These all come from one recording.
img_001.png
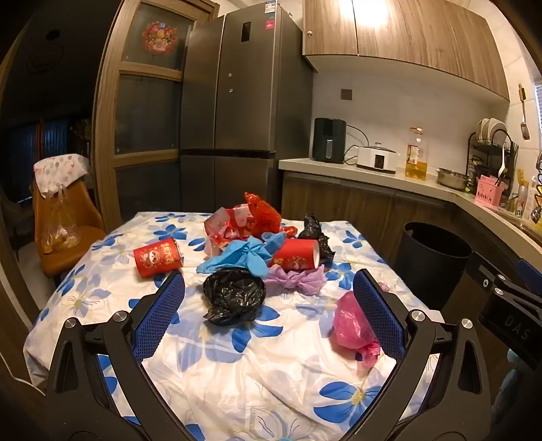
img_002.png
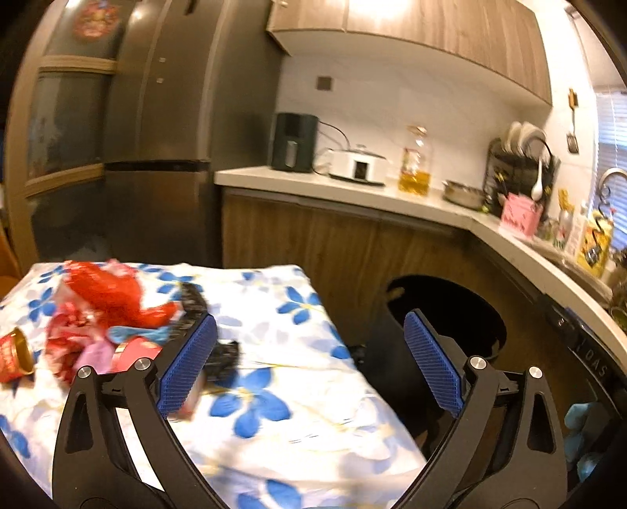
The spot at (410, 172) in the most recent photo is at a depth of 1022 millimetres.
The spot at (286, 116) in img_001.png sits 1083 millimetres from the camera.
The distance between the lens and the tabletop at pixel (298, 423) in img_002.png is 203 millimetres.
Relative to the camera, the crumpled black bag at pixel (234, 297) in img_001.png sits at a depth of 258 millimetres.
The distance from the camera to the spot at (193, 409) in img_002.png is 182 millimetres.
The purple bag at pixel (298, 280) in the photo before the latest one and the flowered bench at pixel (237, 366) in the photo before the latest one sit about 182 millimetres from each other.
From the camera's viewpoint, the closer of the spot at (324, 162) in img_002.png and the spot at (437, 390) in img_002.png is the spot at (437, 390) in img_002.png.
